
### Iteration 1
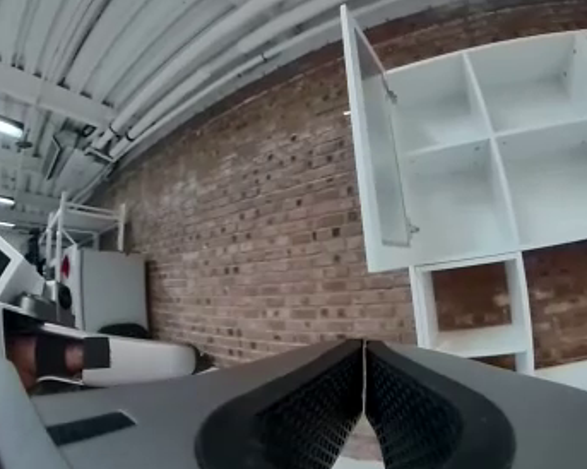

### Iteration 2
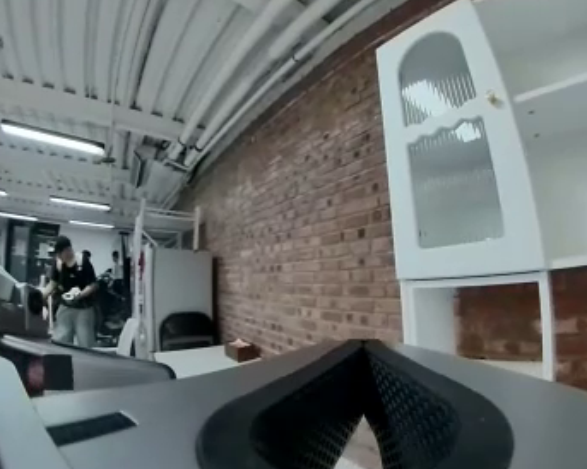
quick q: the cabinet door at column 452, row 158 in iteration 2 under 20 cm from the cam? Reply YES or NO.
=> NO
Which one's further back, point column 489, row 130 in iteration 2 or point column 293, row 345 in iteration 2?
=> point column 293, row 345 in iteration 2
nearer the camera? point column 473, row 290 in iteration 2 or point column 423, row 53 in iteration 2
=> point column 423, row 53 in iteration 2
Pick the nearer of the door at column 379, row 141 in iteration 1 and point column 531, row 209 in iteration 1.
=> the door at column 379, row 141 in iteration 1
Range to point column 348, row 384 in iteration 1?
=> roughly 10 cm
